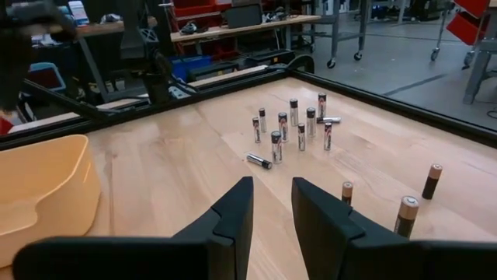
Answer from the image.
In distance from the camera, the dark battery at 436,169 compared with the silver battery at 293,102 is closer.
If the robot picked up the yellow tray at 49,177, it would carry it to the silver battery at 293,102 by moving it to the right in the frame.
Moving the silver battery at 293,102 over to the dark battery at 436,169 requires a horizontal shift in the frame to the right.
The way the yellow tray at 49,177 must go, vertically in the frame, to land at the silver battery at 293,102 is up.
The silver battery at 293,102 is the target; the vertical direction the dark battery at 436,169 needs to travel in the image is up.
